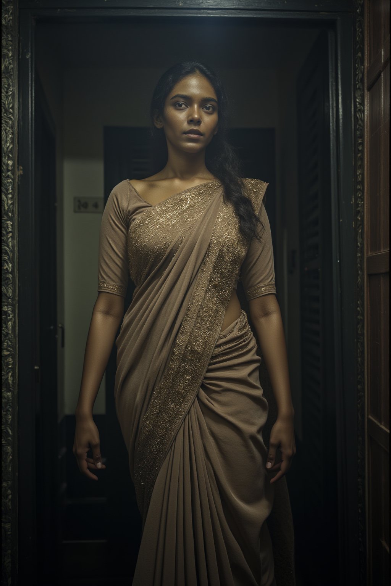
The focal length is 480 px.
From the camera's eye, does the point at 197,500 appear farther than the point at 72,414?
No

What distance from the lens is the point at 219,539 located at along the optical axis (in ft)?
4.08

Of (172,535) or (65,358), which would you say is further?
(65,358)

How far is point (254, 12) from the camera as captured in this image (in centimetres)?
139

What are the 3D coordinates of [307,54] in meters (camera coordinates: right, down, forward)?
(0.35, -0.75, 1.51)

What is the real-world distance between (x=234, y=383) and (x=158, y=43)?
104 centimetres

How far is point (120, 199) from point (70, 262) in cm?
27

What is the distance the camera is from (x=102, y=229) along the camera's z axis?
1.42 m

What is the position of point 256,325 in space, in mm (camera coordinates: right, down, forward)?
(176, 95, 1402)

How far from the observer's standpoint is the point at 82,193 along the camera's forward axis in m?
1.53

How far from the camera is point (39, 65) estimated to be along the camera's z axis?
143cm

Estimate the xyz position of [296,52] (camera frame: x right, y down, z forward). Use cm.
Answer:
(32, -76, 152)

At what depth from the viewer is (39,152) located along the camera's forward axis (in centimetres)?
144

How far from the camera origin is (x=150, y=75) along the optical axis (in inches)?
57.7

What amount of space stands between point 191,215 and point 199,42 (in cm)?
55

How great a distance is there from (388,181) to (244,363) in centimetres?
61

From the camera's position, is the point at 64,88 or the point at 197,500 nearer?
the point at 197,500

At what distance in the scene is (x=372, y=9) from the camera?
1343mm

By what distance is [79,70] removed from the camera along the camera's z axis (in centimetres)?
152

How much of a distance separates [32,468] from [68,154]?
3.14 feet

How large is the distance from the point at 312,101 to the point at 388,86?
0.33 metres
